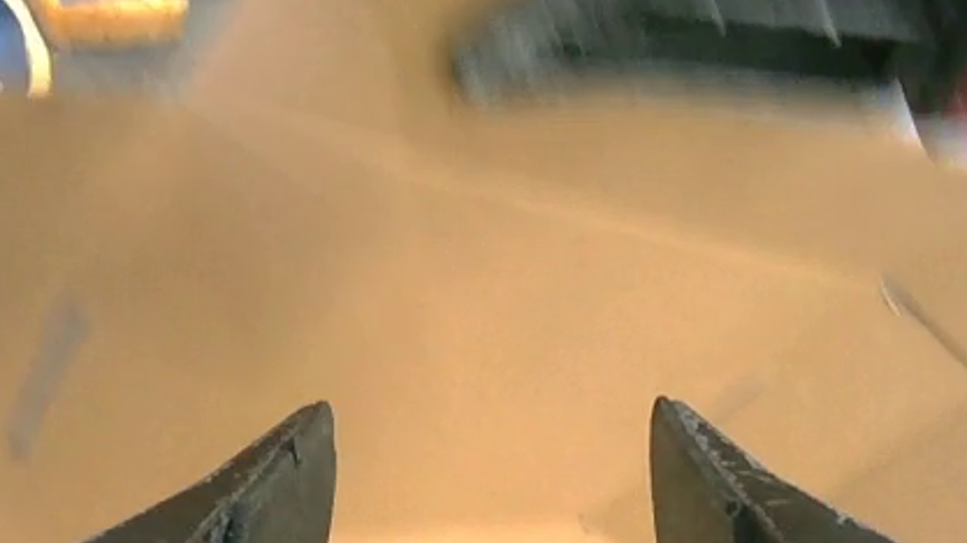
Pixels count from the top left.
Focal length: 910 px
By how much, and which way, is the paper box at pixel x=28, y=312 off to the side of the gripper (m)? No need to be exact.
Left: 0.09m
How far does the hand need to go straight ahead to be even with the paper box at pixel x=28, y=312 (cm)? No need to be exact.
3cm
